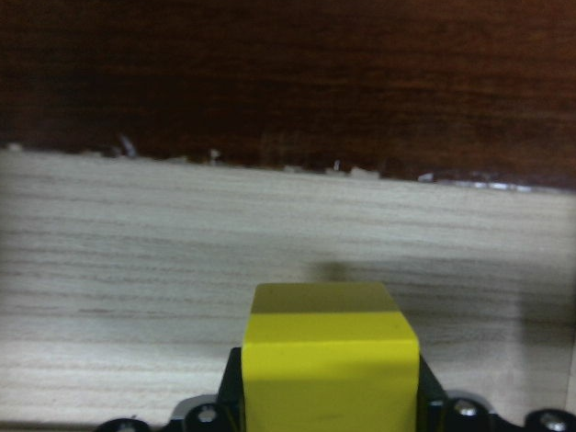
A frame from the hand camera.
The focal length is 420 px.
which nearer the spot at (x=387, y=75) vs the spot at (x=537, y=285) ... the spot at (x=387, y=75)
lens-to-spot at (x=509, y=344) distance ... 20.7 cm
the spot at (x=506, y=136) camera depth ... 10.0 cm
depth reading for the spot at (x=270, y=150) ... 9.9 cm
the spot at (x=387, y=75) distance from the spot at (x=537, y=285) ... 16.0 cm
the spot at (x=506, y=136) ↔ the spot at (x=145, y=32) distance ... 8.7 cm
